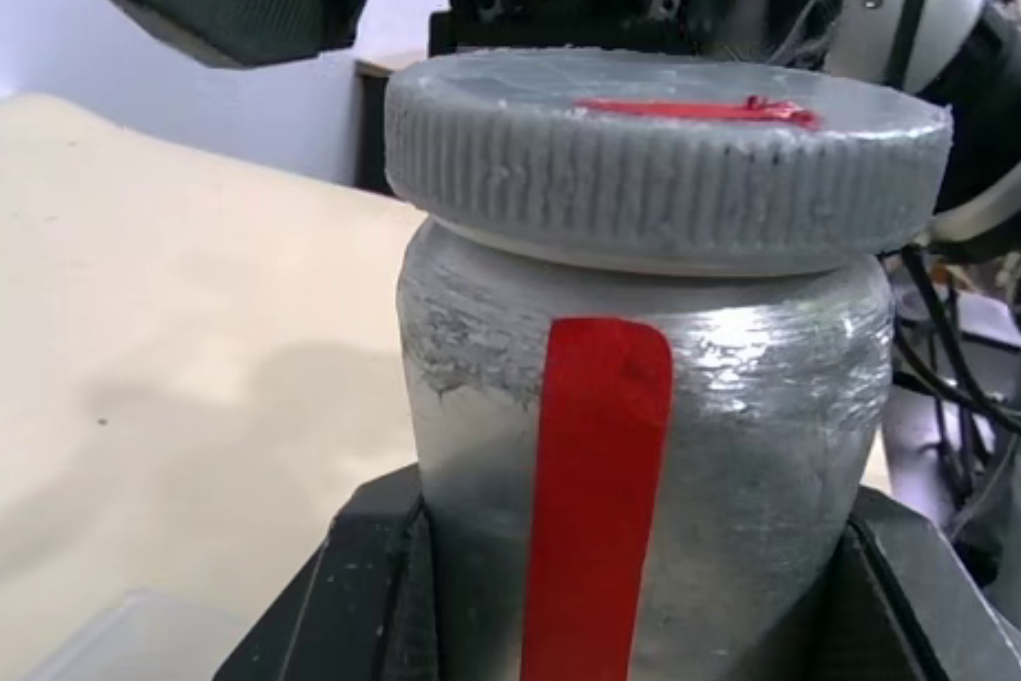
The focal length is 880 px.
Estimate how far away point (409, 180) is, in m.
0.07
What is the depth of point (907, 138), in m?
0.06
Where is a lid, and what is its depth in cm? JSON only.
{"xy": [668, 149], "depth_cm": 5.9}
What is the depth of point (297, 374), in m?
0.43
